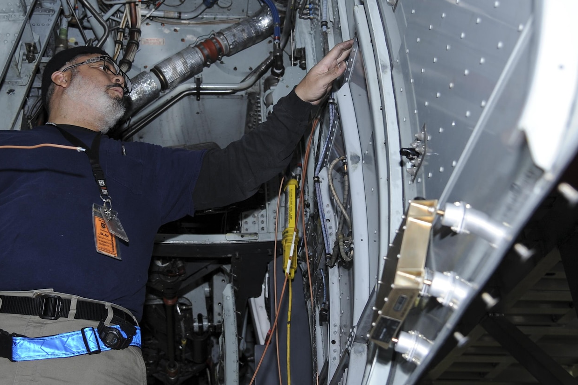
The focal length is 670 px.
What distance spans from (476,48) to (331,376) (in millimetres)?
1622

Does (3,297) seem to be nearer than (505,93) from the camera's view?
No

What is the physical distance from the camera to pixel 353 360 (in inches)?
93.3

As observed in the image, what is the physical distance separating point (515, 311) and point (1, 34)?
385cm

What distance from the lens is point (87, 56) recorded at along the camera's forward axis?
341cm

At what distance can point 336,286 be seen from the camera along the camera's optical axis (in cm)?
288

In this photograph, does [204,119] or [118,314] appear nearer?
[118,314]

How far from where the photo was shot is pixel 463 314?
58.8 inches

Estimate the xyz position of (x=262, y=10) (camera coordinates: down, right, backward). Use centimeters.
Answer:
(-124, -18, -452)

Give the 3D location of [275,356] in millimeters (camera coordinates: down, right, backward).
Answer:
(903, -76, -3723)

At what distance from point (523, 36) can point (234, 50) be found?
10.7 ft

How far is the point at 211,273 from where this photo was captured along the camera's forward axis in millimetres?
4880

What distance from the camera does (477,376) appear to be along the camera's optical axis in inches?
238

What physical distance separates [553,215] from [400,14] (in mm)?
1317

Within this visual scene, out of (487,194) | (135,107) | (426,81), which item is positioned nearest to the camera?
(487,194)

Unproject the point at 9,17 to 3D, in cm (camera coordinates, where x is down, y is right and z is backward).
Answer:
(-107, -171, -394)

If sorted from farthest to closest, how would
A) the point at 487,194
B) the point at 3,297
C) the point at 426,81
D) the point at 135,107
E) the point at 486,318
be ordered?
the point at 135,107, the point at 486,318, the point at 3,297, the point at 426,81, the point at 487,194

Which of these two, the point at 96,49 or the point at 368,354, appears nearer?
the point at 368,354

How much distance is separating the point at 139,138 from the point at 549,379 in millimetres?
3053

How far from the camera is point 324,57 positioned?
276cm

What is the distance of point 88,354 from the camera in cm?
235

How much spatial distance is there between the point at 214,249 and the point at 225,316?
1.66ft

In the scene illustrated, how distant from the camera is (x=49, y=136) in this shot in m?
2.93
